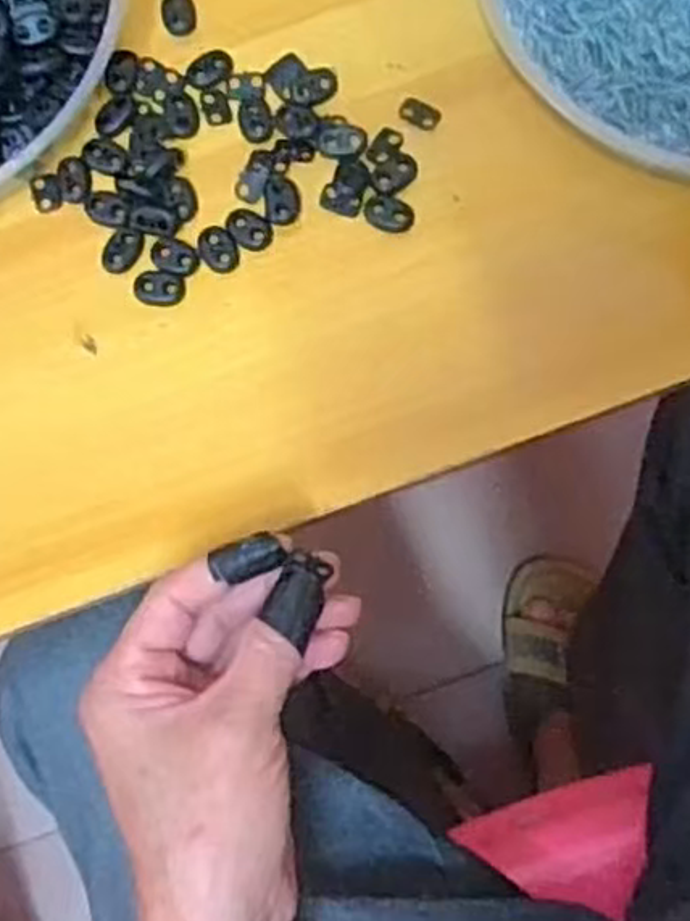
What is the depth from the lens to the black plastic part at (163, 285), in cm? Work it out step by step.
Edge pixels: (132, 288), (186, 288)
Physical size across the view ≈ 2.3 cm
Size in pixels = 186 - 132 = 54 px
Focal length ≈ 1060 px
Distance from the camera = focal length · physical size / size in pixels = 1060 · 2.3 / 54 = 45.1 cm
